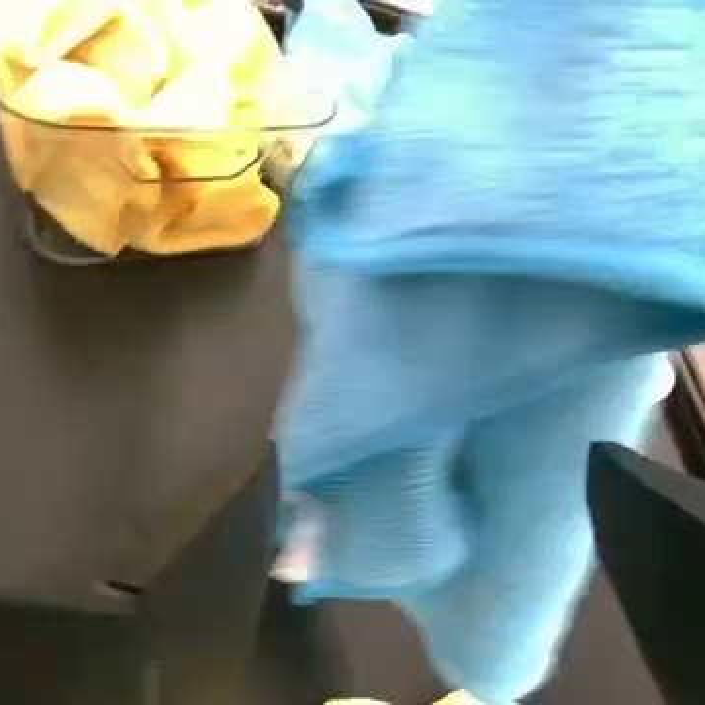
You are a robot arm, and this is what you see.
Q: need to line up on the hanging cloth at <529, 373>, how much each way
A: 0.6 in right / 0.6 in up
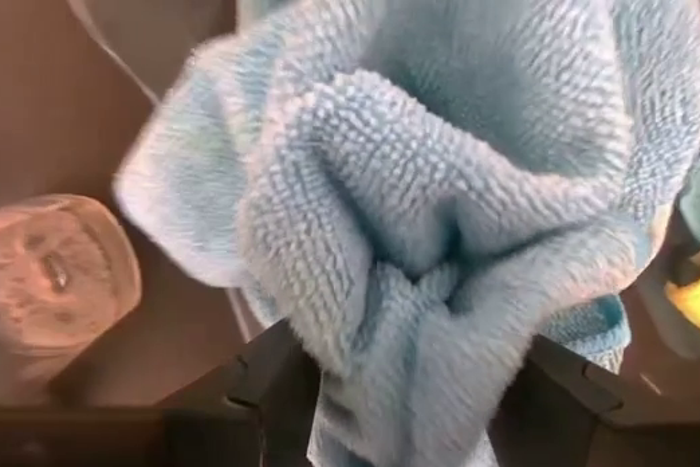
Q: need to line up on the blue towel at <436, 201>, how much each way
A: 0.1 in right / 1.4 in up
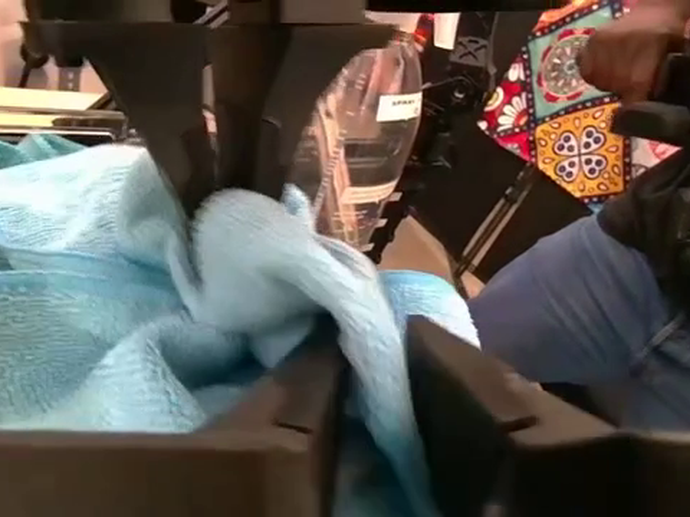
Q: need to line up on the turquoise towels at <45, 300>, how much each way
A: 3.7 in left / 0.0 in up
